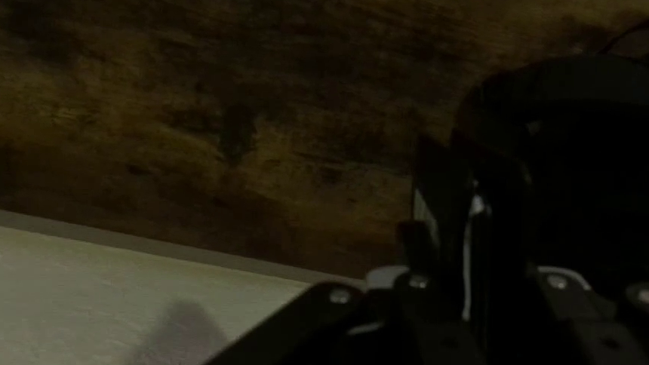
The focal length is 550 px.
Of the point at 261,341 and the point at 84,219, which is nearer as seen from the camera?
the point at 261,341

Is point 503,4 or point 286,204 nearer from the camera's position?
point 503,4

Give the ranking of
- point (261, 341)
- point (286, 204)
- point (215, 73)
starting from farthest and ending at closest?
1. point (286, 204)
2. point (215, 73)
3. point (261, 341)

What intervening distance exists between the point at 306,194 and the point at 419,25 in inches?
6.41

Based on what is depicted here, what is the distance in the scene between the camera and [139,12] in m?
0.430

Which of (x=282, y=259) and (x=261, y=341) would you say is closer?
(x=261, y=341)

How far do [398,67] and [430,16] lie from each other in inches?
1.75

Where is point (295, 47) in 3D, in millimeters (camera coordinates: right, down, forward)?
(-22, -104, 436)

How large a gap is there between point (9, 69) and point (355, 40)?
264 mm

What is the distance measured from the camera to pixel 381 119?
0.451 meters

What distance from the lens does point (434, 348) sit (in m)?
0.093

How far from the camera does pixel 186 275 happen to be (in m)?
0.478

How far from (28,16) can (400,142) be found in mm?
295

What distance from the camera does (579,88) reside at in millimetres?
361

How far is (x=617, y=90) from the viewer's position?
34.3 centimetres

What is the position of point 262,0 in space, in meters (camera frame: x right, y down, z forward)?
(-0.045, -0.136, 0.427)

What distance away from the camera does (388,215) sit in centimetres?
47.3

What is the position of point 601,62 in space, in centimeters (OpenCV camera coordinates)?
(18.6, -8.1, 36.8)

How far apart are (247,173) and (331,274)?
0.116m

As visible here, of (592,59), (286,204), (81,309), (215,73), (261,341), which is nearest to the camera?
(261,341)

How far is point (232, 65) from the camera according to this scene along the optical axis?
0.440m

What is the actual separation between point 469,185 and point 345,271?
362 mm

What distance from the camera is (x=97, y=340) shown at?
0.375 meters
